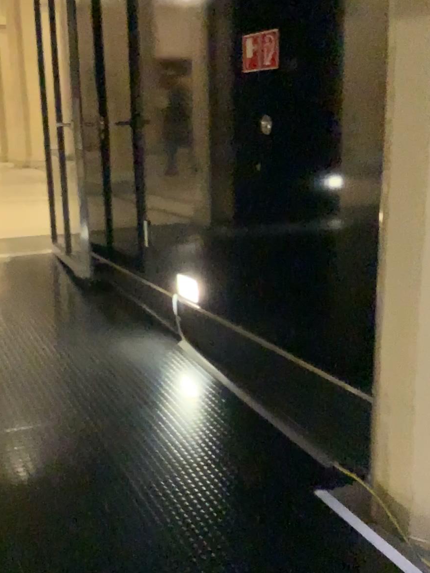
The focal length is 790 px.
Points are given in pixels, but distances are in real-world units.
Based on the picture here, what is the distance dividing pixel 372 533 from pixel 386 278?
861 mm

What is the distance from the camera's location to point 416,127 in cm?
253

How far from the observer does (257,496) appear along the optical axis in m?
2.86

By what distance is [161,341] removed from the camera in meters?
4.50

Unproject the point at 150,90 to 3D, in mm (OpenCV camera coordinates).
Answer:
(-380, -1149, 4691)

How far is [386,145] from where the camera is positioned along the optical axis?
264cm

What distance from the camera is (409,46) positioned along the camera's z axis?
8.20 feet

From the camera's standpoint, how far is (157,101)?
4.68 meters

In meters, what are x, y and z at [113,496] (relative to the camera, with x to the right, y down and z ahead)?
(-0.37, 0.77, 2.83)

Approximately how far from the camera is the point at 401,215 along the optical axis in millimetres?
2626

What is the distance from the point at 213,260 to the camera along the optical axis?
13.7 ft

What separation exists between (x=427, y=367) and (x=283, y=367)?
93cm

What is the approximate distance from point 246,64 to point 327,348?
1.29 metres

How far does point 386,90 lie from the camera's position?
2.62 metres

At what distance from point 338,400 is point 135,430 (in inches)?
34.9

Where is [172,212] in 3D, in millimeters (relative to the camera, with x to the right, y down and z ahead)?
(-253, -440, 4730)

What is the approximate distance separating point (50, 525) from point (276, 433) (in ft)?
3.67
